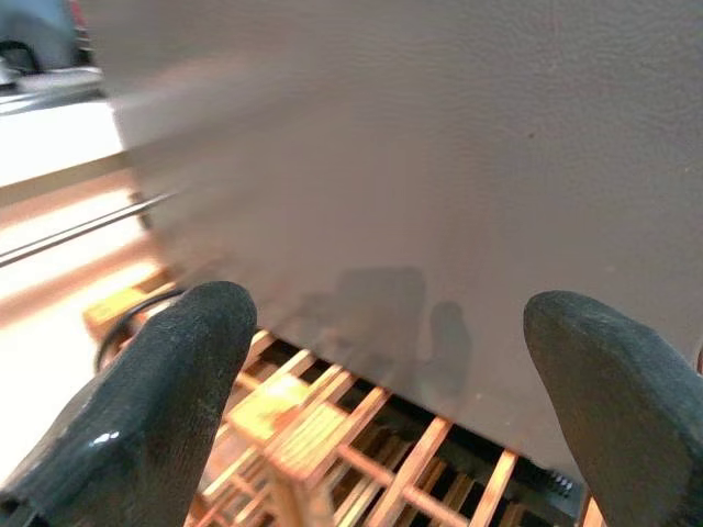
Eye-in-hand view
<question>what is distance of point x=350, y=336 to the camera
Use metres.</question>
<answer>0.308 metres</answer>
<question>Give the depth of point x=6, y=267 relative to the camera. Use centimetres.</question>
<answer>35.5 centimetres</answer>
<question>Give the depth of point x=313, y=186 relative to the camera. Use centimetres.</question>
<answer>25.6 centimetres</answer>
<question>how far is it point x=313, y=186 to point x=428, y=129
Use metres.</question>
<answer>0.084 metres</answer>
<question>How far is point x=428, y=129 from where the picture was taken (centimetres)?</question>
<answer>19.4 centimetres</answer>
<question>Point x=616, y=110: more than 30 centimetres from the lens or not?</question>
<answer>no</answer>
